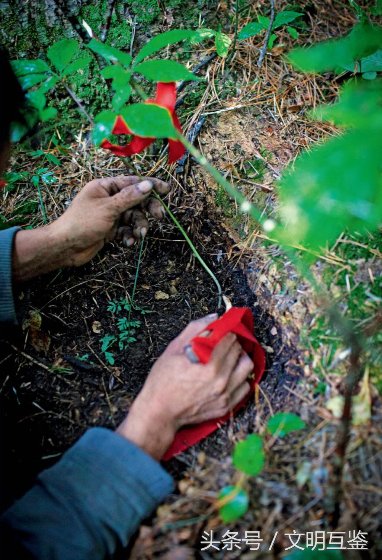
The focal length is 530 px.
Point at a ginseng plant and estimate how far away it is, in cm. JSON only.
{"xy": [151, 112], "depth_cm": 52.5}
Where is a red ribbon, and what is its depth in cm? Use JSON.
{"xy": [204, 353], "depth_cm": 55.6}
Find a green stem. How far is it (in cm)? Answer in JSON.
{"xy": [134, 285], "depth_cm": 71.3}
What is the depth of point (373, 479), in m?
0.480
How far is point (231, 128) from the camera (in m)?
0.724
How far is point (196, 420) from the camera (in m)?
0.569
